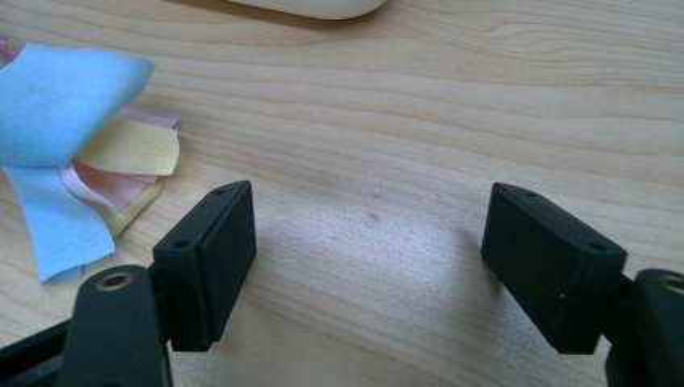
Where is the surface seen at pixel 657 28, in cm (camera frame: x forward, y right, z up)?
(15.3, 13.9, 7.2)

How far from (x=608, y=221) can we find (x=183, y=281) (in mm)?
121

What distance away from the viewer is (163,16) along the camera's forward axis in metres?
0.155

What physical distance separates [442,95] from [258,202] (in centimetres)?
7.9

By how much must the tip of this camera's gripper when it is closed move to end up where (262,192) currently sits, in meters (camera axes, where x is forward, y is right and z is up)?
(0.001, -0.034, 0.007)

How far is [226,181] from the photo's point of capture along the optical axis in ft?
0.377

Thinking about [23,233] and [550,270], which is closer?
[550,270]

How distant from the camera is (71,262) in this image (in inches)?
3.76

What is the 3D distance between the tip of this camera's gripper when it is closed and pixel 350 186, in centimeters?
1.1

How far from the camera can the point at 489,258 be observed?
0.322ft

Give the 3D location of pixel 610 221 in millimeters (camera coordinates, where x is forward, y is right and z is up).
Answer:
(108, 84, -9)

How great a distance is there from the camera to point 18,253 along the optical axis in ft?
0.339

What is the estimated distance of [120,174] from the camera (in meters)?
0.106

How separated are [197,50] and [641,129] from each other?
0.173 m

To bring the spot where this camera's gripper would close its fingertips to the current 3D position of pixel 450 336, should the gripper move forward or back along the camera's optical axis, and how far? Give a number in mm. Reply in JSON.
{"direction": "back", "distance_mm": 20}

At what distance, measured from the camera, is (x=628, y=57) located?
0.144 meters

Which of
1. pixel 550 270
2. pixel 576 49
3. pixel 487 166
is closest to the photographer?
pixel 550 270

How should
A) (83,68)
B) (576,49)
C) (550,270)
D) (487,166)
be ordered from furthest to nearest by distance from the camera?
(576,49) → (487,166) → (83,68) → (550,270)

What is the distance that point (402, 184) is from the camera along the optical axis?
0.114m

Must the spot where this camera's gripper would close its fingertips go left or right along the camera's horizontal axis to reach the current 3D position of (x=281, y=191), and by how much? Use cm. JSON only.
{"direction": "left", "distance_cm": 2.8}

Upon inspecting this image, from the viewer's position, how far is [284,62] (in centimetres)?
14.2

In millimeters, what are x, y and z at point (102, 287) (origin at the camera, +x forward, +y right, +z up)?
(57, -39, -16)

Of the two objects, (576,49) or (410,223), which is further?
(576,49)

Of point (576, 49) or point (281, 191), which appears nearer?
point (281, 191)

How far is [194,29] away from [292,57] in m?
0.047

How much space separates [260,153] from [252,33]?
0.064m
